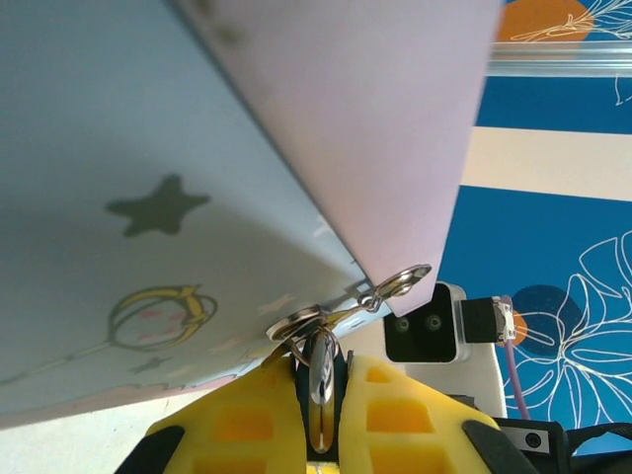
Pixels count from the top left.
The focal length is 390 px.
How much distance separates the camera from the spot at pixel column 577, row 459? 0.204 m
Which is further into the scene, the spot at pixel column 116, row 456 or the spot at pixel column 358, row 406? The spot at pixel column 116, row 456
What's the depth to the spot at pixel column 564, row 237? 0.621 m
For this image, determine the depth of the spot at pixel column 580, row 81. 0.656 m
Depth estimate for the spot at pixel column 570, row 18, please. 0.591 m
The spot at pixel column 358, row 406 is how far from the spot at pixel column 564, row 237? 0.678 m
